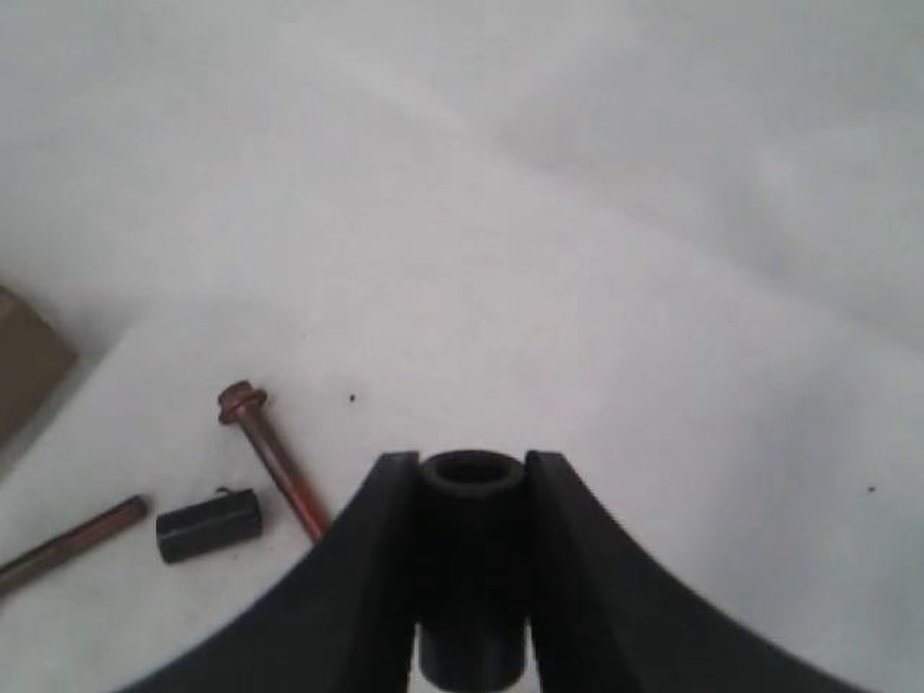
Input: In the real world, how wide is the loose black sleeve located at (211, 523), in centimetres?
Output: Best guess: 1.7 cm.
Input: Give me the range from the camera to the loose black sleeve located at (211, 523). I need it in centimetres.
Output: 25.3 cm or so.
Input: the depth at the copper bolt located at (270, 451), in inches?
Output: 10.6 in from the camera.
